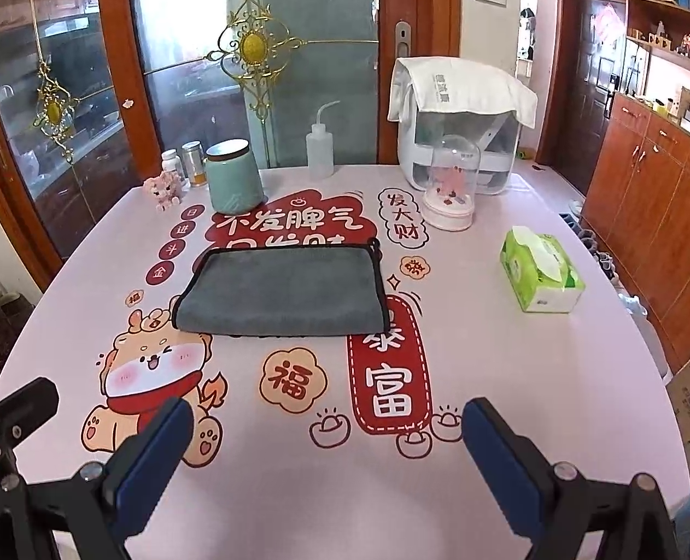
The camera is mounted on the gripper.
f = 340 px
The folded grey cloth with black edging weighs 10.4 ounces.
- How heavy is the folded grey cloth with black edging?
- It weighs 10.4 ounces.
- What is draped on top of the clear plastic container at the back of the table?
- A white cloth
- Estimate how far from the lens point (129, 71) is.
- Around 60.5 centimeters
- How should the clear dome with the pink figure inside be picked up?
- Support it from its base and keep it upright, without squeezing the clear dome.
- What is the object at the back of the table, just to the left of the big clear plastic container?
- It is a translucent squeeze bottle with a thin bent spout.
- How far does the tissue box @ (542, 272) lie from the point of view of this shot?
- Around 42.9 centimeters
